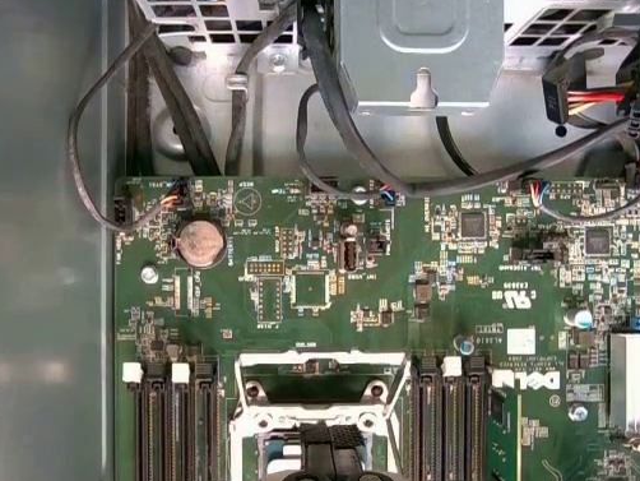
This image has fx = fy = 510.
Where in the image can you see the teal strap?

not in the image

What's the z-distance of the spot at pixel column 35, row 389 from the camera? Use m. No need to be exact. Number only.

0.16

Give the pixel coordinates of a metal drive cage.

column 421, row 13

How far from the spot at pixel column 196, row 59 is the spot at pixel column 439, row 439? Use m. No need to be exact. Number only.

0.21

